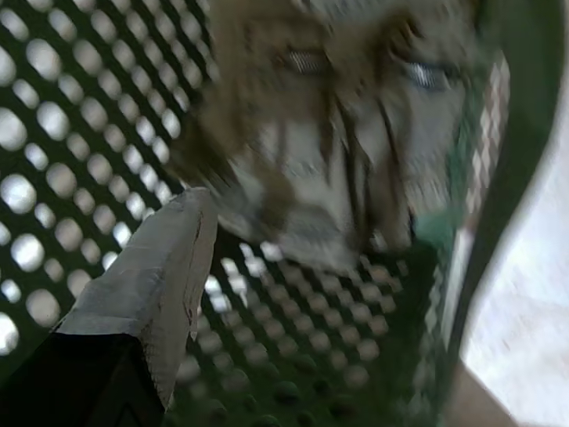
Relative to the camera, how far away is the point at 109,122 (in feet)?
1.226

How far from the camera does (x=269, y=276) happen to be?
0.483 metres

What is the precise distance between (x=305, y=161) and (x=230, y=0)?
141 millimetres

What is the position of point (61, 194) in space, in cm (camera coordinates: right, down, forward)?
(-14.1, -1.2, 35.1)

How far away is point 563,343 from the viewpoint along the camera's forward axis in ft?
1.606

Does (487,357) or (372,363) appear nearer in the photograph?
(372,363)

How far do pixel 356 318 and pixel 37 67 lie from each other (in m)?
0.284

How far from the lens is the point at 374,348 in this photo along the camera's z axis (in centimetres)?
38.5

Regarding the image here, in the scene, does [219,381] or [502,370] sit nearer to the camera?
[219,381]

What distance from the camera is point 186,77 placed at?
1.408ft

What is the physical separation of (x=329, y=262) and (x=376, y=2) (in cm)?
22.7

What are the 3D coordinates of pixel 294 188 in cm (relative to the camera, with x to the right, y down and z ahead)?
(1.1, -2.3, 46.0)

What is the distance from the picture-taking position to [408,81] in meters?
0.417

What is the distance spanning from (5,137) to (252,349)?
21.5 cm

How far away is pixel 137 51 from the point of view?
1.253 feet

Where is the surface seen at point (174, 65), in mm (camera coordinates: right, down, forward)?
(-83, -116, 415)

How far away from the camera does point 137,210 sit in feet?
1.340

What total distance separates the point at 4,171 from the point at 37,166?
0.78 inches

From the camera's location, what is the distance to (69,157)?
0.351m

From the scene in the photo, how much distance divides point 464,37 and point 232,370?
31.1cm

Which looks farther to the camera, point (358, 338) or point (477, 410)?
point (477, 410)
